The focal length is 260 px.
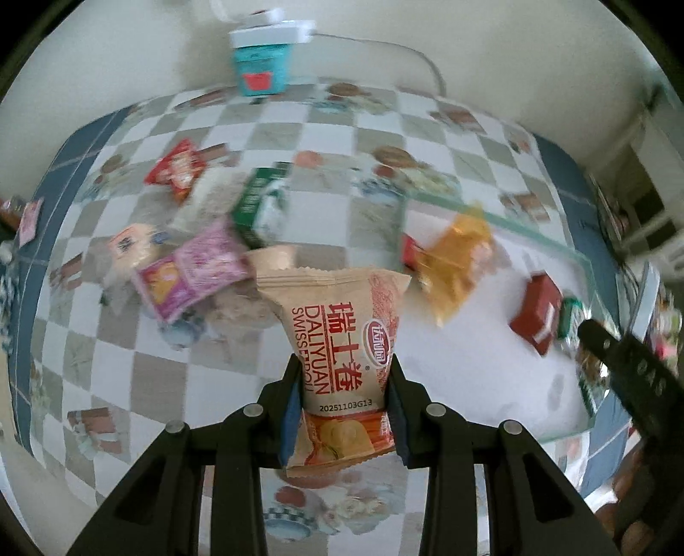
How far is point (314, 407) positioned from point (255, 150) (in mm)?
290

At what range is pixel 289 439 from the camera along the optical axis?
0.244 feet

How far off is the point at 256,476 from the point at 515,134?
1.819 ft

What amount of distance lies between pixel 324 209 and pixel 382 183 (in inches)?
2.92

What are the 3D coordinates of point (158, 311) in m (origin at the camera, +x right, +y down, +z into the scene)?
(-0.148, 0.014, 0.176)

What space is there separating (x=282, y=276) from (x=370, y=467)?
0.177 metres

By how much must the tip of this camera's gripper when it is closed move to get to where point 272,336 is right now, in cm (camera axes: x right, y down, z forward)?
(-5.6, 0.0, 7.9)

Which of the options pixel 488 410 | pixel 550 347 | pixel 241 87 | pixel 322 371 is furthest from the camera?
pixel 241 87

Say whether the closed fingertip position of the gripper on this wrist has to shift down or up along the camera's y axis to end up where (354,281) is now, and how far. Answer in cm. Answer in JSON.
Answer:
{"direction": "up", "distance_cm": 4.0}

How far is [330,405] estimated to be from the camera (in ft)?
0.313

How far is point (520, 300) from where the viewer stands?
0.237m

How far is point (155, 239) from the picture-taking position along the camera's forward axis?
19.1cm

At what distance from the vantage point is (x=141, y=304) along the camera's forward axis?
0.668 ft

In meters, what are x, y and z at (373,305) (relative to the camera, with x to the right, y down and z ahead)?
(0.012, 0.004, 0.098)

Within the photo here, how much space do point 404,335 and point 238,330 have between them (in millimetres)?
140

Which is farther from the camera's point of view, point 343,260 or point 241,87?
point 241,87

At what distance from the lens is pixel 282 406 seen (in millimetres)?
78

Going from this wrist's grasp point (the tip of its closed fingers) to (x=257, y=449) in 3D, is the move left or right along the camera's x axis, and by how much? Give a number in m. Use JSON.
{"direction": "left", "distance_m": 0.023}

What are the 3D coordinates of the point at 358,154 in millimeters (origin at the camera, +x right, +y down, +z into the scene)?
(21, -164, 277)

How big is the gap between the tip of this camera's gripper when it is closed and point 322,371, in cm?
3.7

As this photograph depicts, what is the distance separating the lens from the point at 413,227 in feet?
0.813

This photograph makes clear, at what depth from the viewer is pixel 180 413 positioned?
179mm

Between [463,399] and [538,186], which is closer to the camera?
[463,399]

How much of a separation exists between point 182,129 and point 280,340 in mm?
342

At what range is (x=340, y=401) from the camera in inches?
3.77

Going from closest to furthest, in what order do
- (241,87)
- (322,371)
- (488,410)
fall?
(322,371) → (488,410) → (241,87)

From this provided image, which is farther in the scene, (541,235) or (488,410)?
(541,235)
